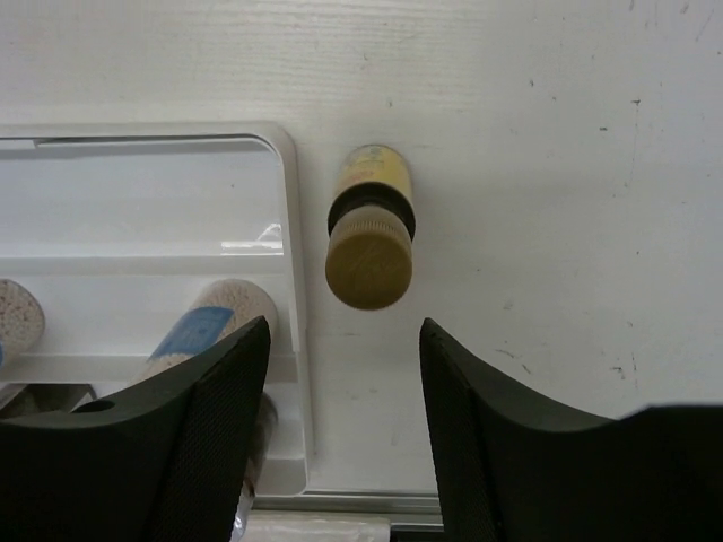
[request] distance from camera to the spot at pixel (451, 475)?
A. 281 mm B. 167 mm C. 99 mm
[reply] C. 99 mm
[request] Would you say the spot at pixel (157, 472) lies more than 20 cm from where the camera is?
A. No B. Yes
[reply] A. No
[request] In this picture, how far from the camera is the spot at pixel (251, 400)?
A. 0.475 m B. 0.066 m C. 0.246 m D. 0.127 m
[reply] D. 0.127 m
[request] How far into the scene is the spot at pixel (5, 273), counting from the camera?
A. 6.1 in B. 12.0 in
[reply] B. 12.0 in
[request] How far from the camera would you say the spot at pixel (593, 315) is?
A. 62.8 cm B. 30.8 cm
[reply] B. 30.8 cm
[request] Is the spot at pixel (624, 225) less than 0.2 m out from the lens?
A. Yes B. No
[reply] B. No
